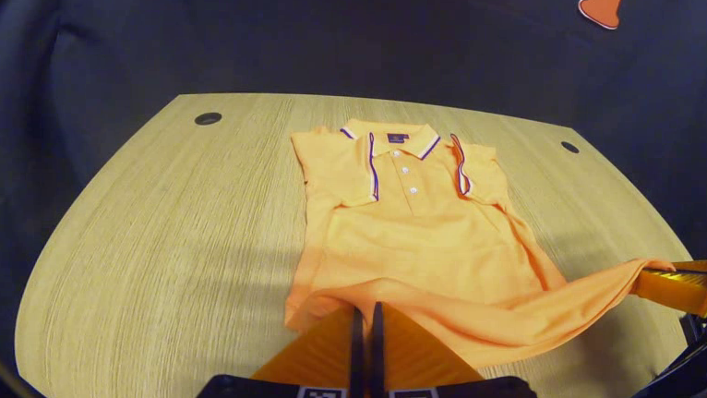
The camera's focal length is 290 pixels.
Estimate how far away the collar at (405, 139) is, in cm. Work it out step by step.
Actual size: about 16.8 cm
Endpoints: (347, 136), (440, 142)
Size in the image = sqrt((440 - 347)^2 + (142 - 136)^2) = 93 px
Depth = focal length * actual size / size in the image = 290 * 16.8 / 93 = 52.4 cm
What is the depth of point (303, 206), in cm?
36.3
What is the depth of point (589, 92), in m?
0.64
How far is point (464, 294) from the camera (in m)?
0.28
